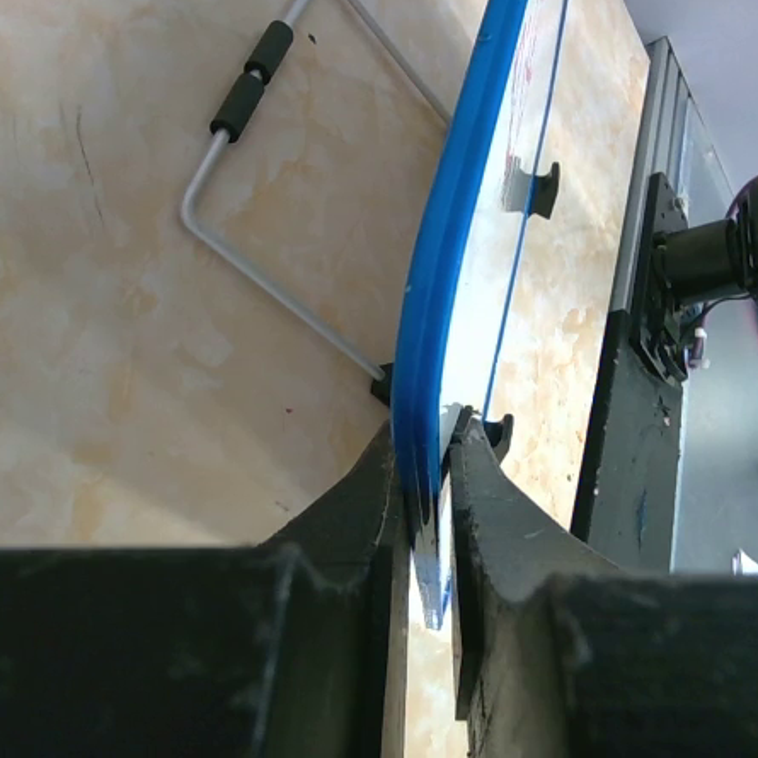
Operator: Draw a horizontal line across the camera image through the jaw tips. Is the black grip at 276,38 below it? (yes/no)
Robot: No
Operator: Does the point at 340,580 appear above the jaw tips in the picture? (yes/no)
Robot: No
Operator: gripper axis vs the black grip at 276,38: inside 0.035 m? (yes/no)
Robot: No
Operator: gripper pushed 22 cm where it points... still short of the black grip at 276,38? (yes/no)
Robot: No
